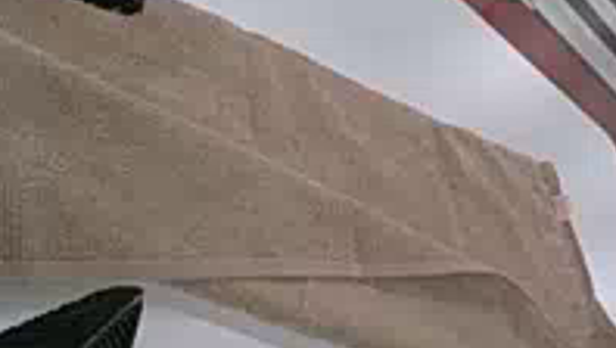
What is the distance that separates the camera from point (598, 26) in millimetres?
4870

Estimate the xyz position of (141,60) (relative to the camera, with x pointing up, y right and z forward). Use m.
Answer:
(0.063, -0.090, 0.382)

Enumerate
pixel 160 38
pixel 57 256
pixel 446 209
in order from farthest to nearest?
pixel 446 209 > pixel 160 38 > pixel 57 256

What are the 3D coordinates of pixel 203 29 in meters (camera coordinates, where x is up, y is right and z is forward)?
(0.087, -0.061, 0.412)

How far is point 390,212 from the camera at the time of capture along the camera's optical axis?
46.6cm

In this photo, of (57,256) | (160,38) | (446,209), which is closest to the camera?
(57,256)

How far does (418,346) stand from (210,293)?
5.88 inches

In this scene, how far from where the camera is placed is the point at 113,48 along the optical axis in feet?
1.223

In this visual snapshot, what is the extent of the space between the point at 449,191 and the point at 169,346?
0.886 ft

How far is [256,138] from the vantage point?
0.420 metres

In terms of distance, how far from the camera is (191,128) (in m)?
0.367

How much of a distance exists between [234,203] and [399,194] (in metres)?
0.152

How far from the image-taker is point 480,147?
0.575 metres

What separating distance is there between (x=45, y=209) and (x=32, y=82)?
0.059 m

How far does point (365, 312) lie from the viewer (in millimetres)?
407

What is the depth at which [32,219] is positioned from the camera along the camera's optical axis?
0.304 meters

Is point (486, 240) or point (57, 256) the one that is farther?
point (486, 240)

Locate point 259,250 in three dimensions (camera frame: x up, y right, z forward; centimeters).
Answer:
(-4.1, -2.4, 37.2)

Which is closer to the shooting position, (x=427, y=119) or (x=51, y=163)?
(x=51, y=163)

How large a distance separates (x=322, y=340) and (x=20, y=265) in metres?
0.168

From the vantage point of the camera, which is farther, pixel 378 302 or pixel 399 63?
pixel 399 63

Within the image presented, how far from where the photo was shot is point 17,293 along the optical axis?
29.4 cm

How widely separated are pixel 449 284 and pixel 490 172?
0.461 ft
